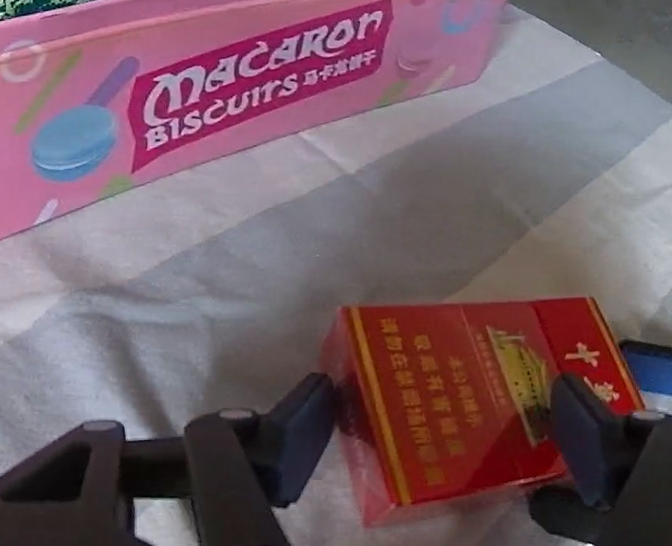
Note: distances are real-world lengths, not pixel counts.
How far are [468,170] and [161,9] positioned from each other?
0.143m

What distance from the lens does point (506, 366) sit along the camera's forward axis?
0.516 feet

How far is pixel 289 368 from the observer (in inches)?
6.76

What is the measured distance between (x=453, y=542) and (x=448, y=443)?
3.1 centimetres

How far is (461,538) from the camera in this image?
0.149 m

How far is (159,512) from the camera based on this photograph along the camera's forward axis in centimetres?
13.4

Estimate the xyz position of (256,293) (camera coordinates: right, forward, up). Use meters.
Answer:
(-0.024, 0.187, -0.006)

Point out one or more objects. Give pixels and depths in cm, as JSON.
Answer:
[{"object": "striped grey-and-white bedsheet", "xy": [40, 374], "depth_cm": 15.2}]

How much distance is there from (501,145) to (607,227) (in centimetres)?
6.1

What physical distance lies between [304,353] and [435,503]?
62 millimetres

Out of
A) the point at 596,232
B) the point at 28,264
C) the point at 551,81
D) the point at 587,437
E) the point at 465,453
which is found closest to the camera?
the point at 587,437

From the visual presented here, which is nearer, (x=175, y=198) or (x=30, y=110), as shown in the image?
(x=30, y=110)

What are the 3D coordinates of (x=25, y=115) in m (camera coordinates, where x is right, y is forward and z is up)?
(-0.089, 0.155, 0.042)

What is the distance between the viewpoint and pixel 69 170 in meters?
0.179

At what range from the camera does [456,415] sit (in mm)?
145

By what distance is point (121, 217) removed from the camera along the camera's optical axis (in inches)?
7.68

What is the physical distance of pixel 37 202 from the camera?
0.178 m

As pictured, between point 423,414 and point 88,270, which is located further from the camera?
point 88,270
